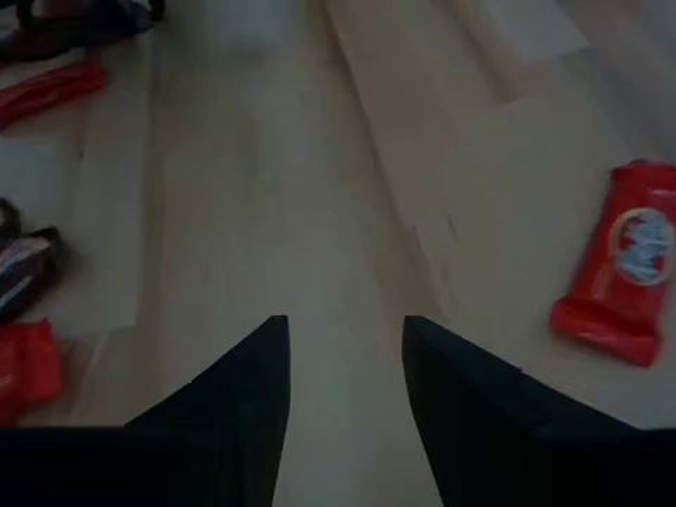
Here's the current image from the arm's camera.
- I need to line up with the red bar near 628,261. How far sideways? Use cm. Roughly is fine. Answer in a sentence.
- The lateral move that lines the hand up with the red bar near 628,261 is 11 cm to the right.
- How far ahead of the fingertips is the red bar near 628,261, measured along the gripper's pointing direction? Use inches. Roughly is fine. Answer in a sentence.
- The fingertips would draw level with the red bar near 628,261 after a forward move of 3 in.
